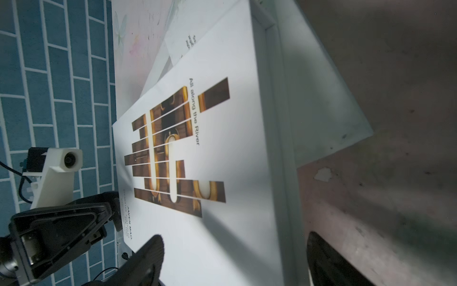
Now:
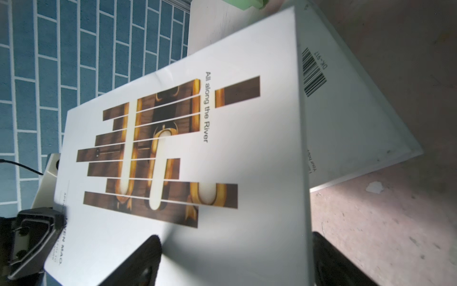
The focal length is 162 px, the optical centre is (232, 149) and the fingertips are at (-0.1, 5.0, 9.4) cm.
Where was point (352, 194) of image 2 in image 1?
[301, 183]
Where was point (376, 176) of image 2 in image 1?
[325, 162]
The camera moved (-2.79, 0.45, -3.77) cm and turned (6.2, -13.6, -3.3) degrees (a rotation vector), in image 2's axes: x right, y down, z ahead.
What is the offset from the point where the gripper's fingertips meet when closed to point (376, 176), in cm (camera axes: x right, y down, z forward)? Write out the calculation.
Match in image 1: (325, 162)
Lens distortion: small, but non-square pixels can throw off triangulation
Estimated depth: about 13.5 cm
Right of the camera: about 12.1 cm
Down from the camera: about 2.1 cm
Offset = (right, down, depth) - fingertips = (12.1, 2.1, 13.5) - (-0.1, 5.0, 9.4) = (12.2, -2.9, 4.1) cm
Would closing now pinch that exact spot? no
